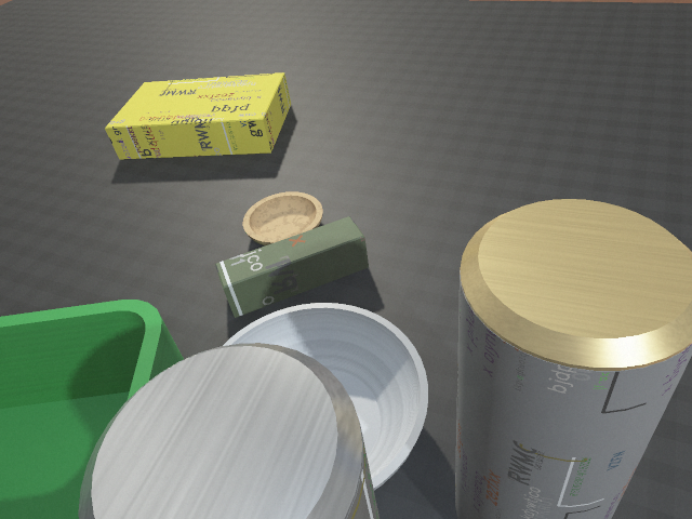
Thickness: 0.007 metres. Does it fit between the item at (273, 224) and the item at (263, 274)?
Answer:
yes
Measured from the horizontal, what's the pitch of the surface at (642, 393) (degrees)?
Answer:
90
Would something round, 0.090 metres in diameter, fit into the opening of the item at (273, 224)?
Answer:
no
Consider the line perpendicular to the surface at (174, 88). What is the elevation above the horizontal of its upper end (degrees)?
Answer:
90
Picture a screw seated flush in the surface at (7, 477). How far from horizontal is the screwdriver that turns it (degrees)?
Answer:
90
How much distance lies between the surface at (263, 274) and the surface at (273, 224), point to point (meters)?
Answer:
0.074
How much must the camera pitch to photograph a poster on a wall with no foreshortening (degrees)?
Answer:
42
